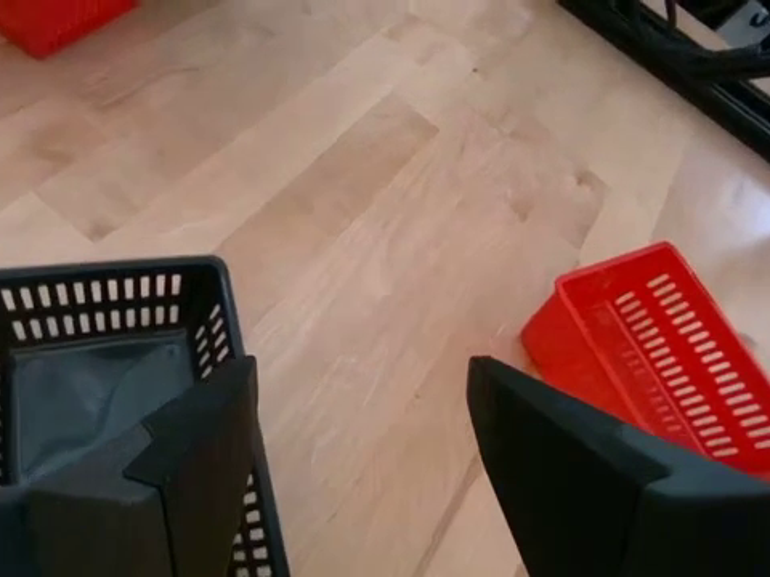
How close are the fingertips to the black basket near (x=87, y=377), distance-wise (inches)? -> 7.1 inches.
